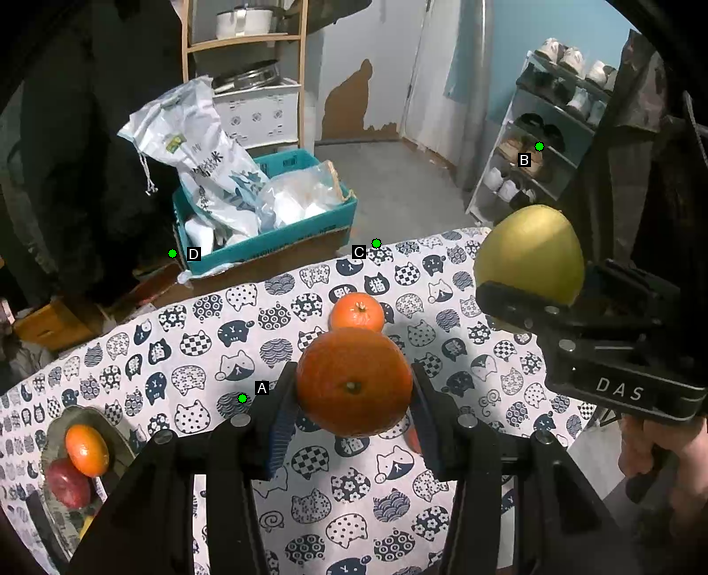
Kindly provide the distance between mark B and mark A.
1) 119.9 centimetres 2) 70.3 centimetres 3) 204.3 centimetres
1)

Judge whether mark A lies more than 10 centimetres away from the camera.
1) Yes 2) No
1)

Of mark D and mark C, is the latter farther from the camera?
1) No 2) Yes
2)

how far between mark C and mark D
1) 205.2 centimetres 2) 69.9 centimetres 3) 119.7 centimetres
2)

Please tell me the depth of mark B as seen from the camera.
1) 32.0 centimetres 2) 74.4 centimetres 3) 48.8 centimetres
2)

